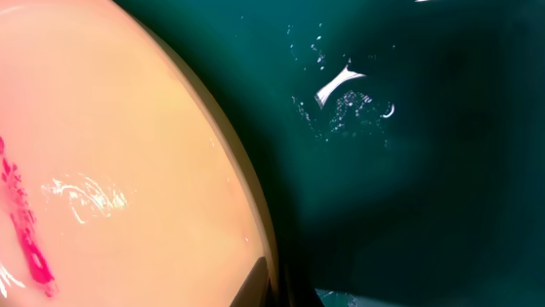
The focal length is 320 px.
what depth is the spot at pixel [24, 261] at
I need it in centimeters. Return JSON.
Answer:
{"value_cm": 15}
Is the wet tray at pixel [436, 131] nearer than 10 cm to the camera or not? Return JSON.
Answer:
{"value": true}
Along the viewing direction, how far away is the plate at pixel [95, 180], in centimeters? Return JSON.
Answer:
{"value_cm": 12}
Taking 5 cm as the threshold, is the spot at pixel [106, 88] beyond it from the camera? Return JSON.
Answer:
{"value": true}
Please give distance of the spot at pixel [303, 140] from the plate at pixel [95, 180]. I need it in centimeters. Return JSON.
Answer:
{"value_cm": 8}
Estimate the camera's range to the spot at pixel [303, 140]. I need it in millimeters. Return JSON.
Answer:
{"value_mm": 89}
